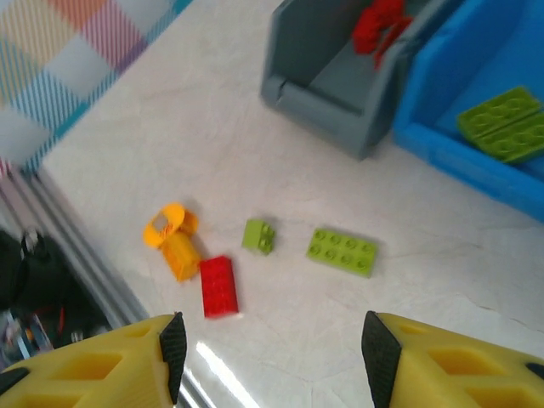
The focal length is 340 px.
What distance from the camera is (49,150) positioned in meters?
0.66

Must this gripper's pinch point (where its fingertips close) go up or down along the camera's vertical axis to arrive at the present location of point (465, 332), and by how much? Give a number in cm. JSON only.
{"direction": "down", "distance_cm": 7.3}

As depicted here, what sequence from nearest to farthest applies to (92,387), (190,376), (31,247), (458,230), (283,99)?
(92,387)
(458,230)
(190,376)
(283,99)
(31,247)

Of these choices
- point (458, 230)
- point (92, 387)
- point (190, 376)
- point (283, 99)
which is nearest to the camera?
point (92, 387)

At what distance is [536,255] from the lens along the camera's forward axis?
0.935 ft

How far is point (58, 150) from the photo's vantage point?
59.2 centimetres

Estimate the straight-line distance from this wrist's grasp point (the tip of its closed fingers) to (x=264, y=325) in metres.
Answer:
0.27

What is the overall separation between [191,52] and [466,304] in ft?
1.77

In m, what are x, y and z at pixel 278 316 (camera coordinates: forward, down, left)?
(0.341, 0.114, -0.011)

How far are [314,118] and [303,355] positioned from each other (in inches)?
9.54

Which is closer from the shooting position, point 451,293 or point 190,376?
point 451,293

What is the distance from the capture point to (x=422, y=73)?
277 millimetres

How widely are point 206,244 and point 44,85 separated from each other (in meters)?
0.46

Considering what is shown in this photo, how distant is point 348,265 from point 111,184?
37.6 cm

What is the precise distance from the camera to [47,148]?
2.131ft

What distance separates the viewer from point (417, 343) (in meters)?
0.07

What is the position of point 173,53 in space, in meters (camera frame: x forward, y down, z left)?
(0.585, -0.267, 0.166)

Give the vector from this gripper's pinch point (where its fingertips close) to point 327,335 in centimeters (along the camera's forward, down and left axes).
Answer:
(22.5, 8.9, -5.6)

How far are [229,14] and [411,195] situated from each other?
1.474 feet

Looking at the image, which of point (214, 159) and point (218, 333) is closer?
point (218, 333)

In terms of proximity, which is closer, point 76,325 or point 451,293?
point 451,293

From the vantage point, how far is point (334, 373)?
30.3 centimetres

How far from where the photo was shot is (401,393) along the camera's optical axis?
69 millimetres

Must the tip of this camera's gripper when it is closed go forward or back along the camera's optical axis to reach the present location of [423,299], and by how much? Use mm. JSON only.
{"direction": "forward", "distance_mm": 209}

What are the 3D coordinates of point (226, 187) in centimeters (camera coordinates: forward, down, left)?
(42.9, -2.3, 5.3)

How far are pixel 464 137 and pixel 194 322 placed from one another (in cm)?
35.0

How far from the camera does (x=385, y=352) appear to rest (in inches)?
3.04
